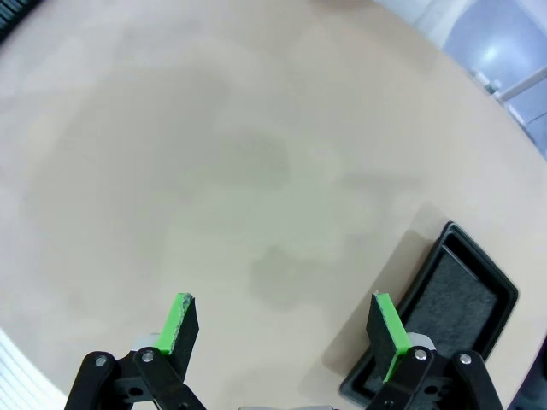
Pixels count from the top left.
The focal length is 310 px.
Please give distance of point x=53, y=257 from the table at x=214, y=128.

20.8cm.

Q: distance between point x=472, y=390 and point x=202, y=205?

24.4cm.

How far into the scene is point x=492, y=254, counting from the camera?

29.3cm.

Point x=472, y=390 and the table at x=214, y=128: which is further from the camera?

The table at x=214, y=128.

Is point x=294, y=28 more remote from the camera than point x=53, y=257? Answer yes or no.

Yes.

Looking at this photo, what's the depth of point x=232, y=73?

28.8cm.

At what distance from the camera does point x=343, y=36 appear?

31.0cm.

